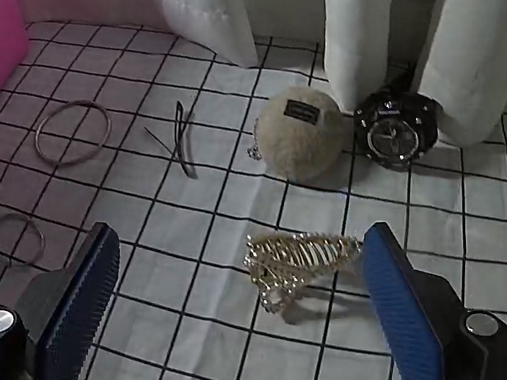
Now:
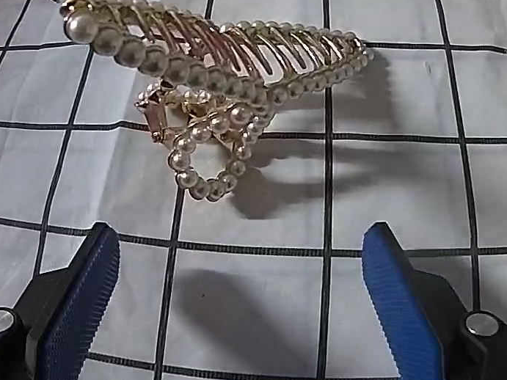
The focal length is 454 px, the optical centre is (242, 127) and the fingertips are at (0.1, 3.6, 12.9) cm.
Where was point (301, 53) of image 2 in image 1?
[327, 249]
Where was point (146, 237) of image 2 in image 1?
[238, 325]
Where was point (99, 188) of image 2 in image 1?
[216, 298]
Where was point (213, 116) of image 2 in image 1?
[285, 281]
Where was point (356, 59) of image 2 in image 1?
[353, 252]
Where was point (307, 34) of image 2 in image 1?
[332, 239]
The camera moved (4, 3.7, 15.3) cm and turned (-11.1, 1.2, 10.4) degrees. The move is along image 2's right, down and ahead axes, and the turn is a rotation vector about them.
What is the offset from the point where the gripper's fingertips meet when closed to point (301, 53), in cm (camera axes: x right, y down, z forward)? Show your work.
Match in image 1: (327, 249)
Lens distortion: too large to triangulate
Estimated depth ≈ 13.5 cm
Right of the camera = (x − centre x) × depth / focal length = (301 − 242) × 13.5 / 454 = 1.8 cm
Down from the camera = (y − centre y) × depth / focal length = (53 − 127) × 13.5 / 454 = -2.2 cm
From the fingertips = (right, down, depth) − fingertips = (1.8, -2.2, 13.5) − (0.1, 3.6, 12.9) = (1.7, -5.8, 0.6) cm
Between the fingers? no
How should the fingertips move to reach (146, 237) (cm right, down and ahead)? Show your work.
Match in image 1: (238, 325)
Lens distortion: too large to triangulate
Estimated depth ≈ 13.8 cm
Right of the camera ≈ -3.0 cm
Down from the camera ≈ 3.5 cm
From the fingertips = (right, down, depth) − fingertips = (-3.0, 3.5, 13.8) − (0.1, 3.6, 12.9) = (-3.1, -0.1, 0.9) cm
Between the fingers? maybe
